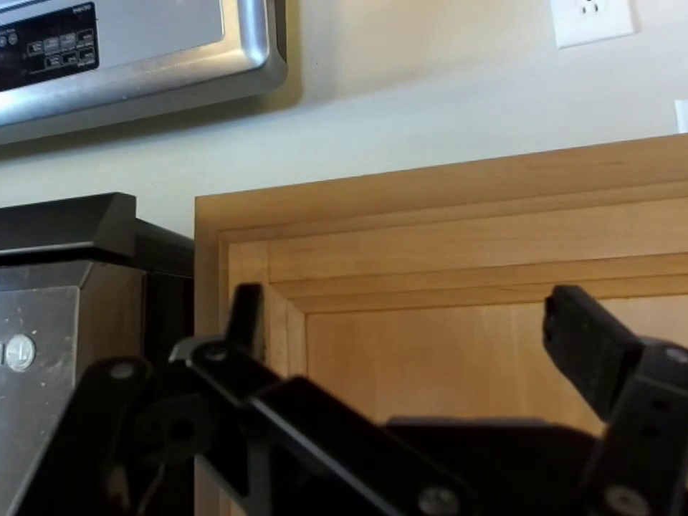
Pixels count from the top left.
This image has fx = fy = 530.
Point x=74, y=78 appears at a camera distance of 628 millimetres.
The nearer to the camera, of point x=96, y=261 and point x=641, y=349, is point x=641, y=349.
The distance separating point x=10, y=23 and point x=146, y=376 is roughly 761 millimetres.
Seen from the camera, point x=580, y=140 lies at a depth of 618 millimetres.
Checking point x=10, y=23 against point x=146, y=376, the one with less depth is point x=146, y=376.
